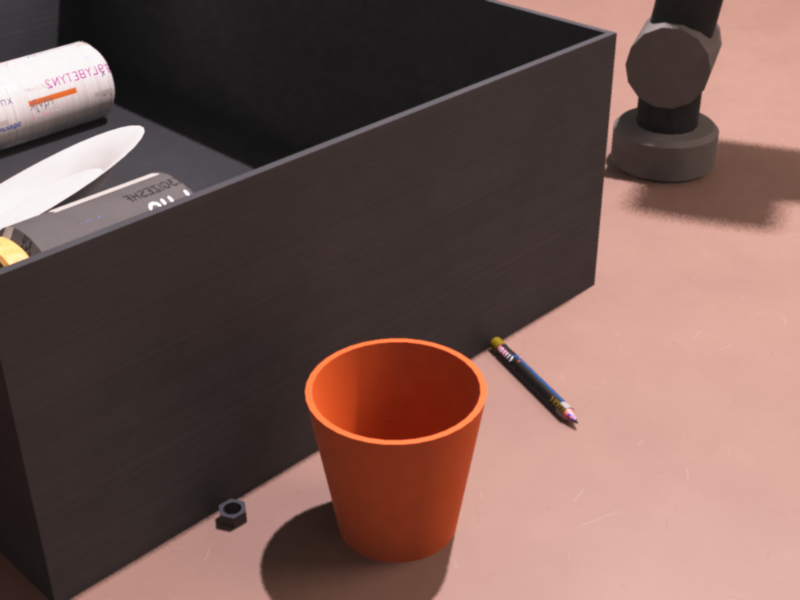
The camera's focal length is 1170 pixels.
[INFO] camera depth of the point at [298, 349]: 0.580 m
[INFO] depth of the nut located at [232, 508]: 0.577 m
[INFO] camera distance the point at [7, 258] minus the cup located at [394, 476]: 0.122 m
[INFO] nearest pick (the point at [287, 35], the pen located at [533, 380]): The pen located at [533, 380]
